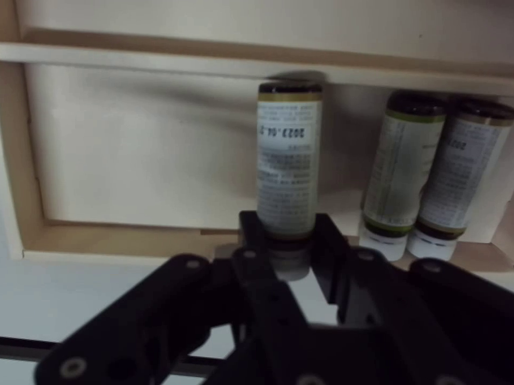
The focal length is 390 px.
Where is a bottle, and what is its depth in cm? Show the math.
Location: (289, 166)
Edges: (257, 153), (319, 157)
Apparent span = √((319 - 257)² + (157 - 153)²) = 62 px
Physical span ≈ 2.3 cm
Distance from the camera = focal length × physical span / apparent span = 390 × 2.3 / 62 = 14.5 cm
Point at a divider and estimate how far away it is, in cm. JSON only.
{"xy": [191, 64], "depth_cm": 15.4}
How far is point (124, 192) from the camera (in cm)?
19.8
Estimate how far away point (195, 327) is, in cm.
12.0
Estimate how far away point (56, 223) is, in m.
0.201
